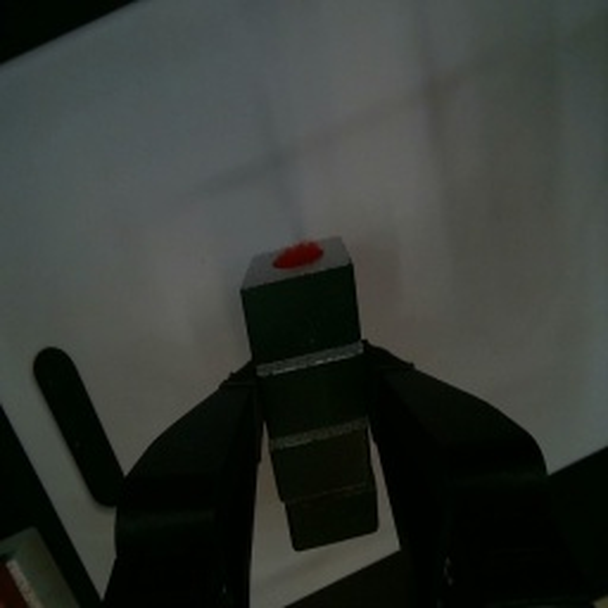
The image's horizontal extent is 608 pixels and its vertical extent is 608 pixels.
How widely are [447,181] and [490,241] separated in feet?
0.109

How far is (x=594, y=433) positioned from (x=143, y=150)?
273 mm

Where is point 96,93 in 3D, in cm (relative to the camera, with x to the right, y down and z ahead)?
(-9.2, -7.1, 16.3)

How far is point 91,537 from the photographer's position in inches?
8.43

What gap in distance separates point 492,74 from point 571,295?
0.098 meters

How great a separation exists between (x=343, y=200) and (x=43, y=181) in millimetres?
139

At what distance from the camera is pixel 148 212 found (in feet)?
0.575

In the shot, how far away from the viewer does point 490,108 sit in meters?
0.174

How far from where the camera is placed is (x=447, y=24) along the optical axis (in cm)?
16.5

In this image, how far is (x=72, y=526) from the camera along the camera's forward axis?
21.2 cm

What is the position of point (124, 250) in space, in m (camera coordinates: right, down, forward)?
(-0.087, -0.020, 0.179)

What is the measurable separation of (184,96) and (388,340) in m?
0.133

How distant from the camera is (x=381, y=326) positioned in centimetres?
19.5

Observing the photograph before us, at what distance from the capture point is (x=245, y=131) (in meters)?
0.170

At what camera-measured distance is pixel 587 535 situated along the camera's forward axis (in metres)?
0.235

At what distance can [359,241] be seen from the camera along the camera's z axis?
18.5cm

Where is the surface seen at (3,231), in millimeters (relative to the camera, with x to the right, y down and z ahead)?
(-142, -27, 173)

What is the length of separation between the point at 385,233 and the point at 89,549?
21.6 centimetres
